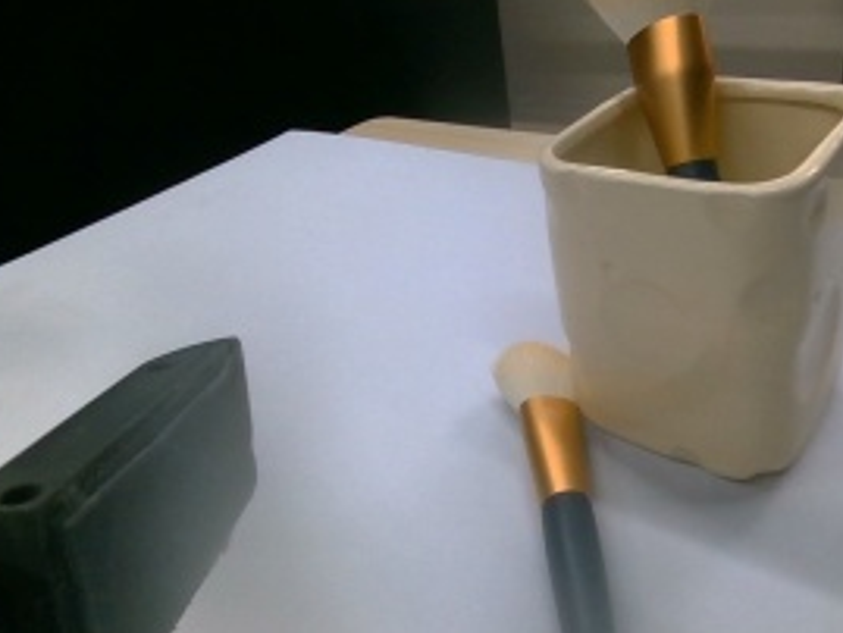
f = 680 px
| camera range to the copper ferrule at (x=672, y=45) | 21.5 cm |
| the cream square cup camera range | 18.0 cm |
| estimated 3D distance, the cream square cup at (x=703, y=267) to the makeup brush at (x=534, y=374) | 9.7 cm |
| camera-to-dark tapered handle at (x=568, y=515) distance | 20.9 cm |
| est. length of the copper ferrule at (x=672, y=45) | 4.4 cm |
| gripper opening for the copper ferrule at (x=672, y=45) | 2.3 cm |
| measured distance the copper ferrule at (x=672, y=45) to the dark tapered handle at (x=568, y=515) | 15.1 cm |
